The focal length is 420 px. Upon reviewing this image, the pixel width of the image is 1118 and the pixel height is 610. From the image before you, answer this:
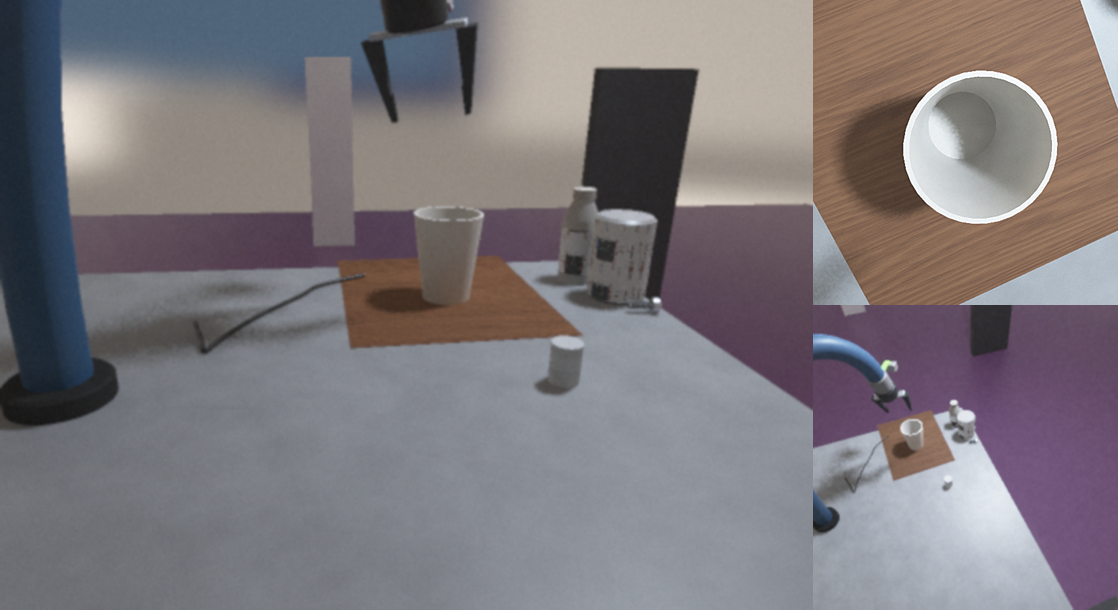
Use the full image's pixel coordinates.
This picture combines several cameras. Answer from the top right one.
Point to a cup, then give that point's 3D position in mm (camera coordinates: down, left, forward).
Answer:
[980,147], at (-4, -12, 347)

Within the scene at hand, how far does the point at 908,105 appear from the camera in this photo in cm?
33.8

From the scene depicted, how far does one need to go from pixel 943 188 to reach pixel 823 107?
12.7 centimetres

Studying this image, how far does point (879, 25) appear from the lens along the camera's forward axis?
1.066 ft

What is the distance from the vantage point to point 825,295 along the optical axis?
0.361m

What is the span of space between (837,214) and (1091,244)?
0.732ft

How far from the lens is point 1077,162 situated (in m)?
0.363

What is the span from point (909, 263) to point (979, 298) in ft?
0.233

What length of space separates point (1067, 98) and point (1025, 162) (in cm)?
10.3

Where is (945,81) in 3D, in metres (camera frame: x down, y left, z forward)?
(-0.038, 0.010, 0.228)

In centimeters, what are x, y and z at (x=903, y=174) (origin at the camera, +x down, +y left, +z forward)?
(1.8, 5.1, 34.8)

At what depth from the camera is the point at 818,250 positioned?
35.3 cm

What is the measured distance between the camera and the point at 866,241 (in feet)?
1.166

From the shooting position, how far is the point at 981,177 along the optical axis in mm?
304

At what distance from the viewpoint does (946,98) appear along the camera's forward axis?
33.7cm
